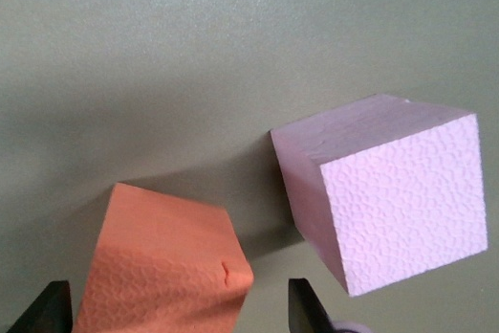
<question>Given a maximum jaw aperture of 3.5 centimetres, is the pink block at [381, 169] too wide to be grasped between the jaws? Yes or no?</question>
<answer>yes</answer>
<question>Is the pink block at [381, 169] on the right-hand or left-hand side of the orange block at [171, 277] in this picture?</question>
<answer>right</answer>
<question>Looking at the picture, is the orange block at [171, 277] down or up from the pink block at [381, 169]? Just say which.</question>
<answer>down</answer>
